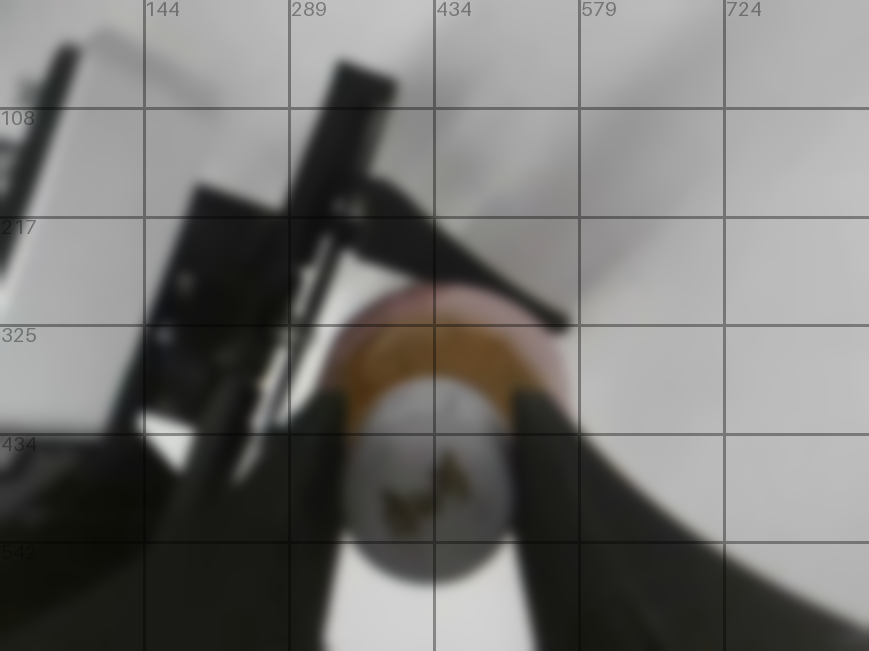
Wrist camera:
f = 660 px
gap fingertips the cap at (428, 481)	0.021 metres.
